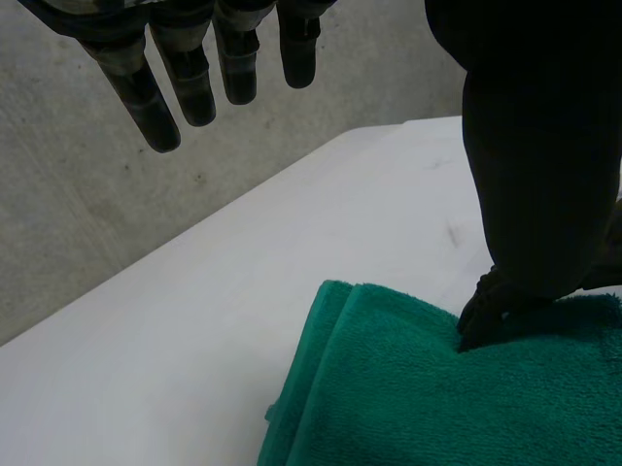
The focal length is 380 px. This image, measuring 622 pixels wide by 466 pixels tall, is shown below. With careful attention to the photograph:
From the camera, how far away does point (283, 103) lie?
0.86 meters

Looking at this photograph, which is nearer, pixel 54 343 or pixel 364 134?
pixel 54 343

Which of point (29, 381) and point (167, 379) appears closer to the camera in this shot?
point (167, 379)

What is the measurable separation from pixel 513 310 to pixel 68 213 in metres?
0.64

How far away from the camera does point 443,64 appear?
1263 millimetres

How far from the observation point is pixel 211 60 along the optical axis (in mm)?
729

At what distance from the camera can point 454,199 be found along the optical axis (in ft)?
1.61

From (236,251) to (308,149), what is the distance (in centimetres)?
43.9

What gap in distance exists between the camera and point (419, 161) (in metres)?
0.64

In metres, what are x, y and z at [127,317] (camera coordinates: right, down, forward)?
(-0.246, 0.109, 0.506)

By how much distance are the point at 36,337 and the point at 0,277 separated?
0.11 metres

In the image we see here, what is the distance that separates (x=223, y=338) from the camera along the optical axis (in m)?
0.40

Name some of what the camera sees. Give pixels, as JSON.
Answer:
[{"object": "towel", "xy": [409, 388]}]

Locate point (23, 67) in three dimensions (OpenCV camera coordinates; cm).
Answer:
(-41.7, -24.5, 54.8)

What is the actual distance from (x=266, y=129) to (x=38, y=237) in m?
0.47

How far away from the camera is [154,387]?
0.36 metres

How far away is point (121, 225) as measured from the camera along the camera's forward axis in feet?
2.19
